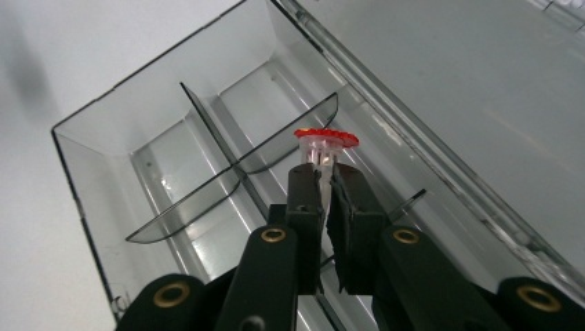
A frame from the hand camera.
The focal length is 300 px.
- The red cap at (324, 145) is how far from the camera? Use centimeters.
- 9.2cm
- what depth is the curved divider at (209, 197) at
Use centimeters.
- 15.0cm
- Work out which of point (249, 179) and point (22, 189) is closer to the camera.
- Point (249, 179)
